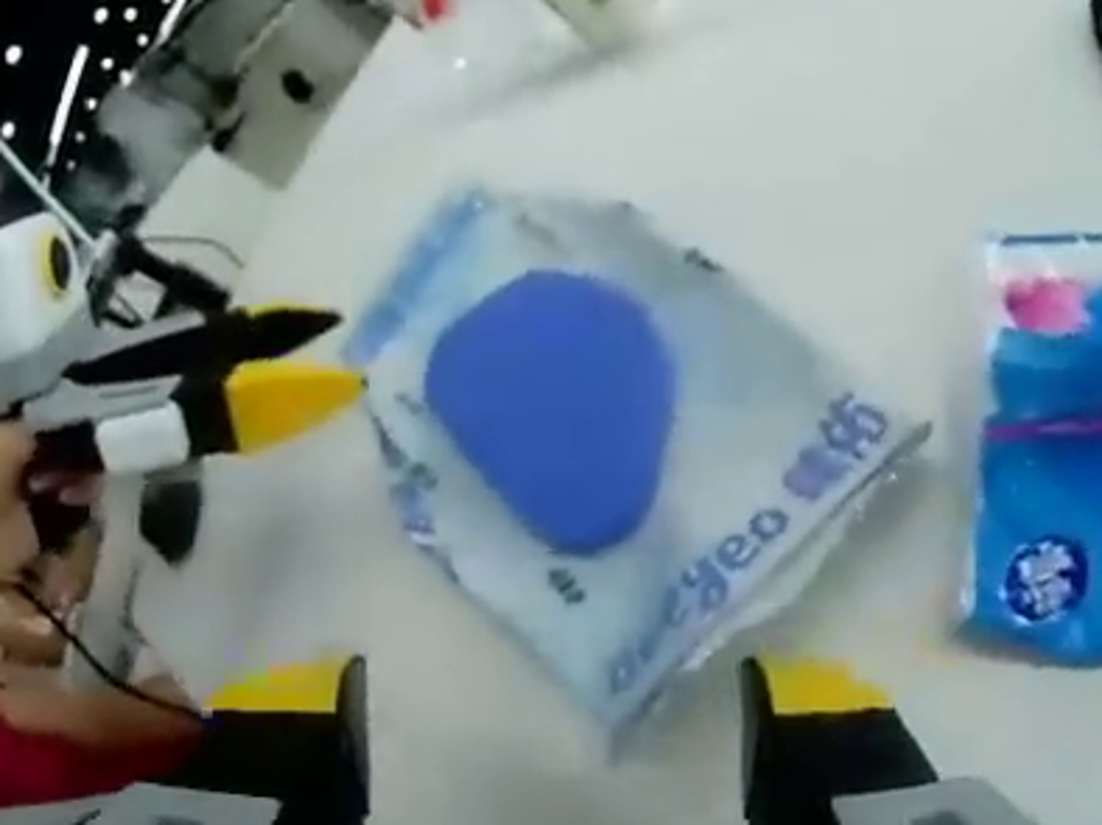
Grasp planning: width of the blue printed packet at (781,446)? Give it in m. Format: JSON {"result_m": 0.124}
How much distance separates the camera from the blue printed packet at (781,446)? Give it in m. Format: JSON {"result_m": 0.136}
